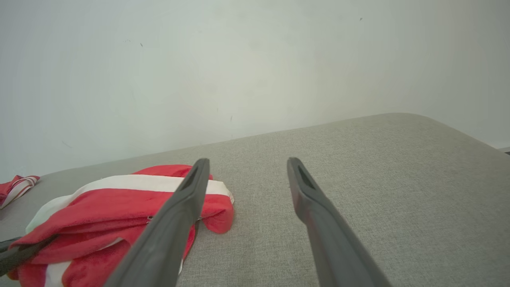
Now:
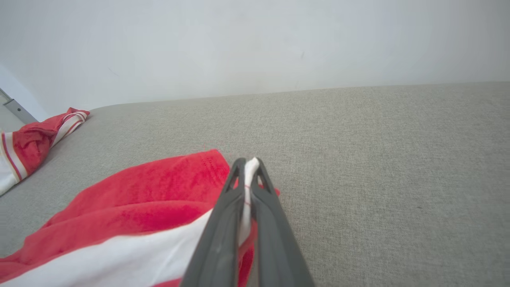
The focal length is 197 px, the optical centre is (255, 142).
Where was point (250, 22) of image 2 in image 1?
[191, 96]
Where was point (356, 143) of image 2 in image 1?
[261, 163]
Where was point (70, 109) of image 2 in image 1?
[17, 177]
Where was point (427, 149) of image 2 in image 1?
[300, 159]
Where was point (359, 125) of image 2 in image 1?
[264, 153]
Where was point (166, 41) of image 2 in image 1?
[120, 112]
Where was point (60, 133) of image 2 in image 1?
[10, 197]
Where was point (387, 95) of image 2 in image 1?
[283, 135]
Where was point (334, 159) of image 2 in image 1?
[247, 173]
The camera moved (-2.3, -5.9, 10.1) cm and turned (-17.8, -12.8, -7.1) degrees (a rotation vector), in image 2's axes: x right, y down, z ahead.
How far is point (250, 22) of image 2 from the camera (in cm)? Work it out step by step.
In image 1: (191, 96)
Lens distortion: small
Without the rotation = (191, 96) rotated by (17.8, 12.8, 7.1) degrees = (243, 22)
Shift in x = 243 - 250 = -7 px, too small to triangulate
Depth ≈ 40.2 cm
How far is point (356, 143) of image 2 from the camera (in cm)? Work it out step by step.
In image 1: (261, 163)
Lens distortion: small
Without the rotation = (261, 163) rotated by (17.8, 12.8, 7.1) degrees = (308, 104)
Shift in x = 308 - 356 = -48 px
Pixels from centre = 308 - 255 = 53 px
Depth = (focal length * move right - pixels from centre * move ahead) / shift = (197 * (-2.3) - 53 * 10.1) / (-48) = (-453.1 - 535.3) / (-48) = -988.4 / (-48) = 20.6 cm
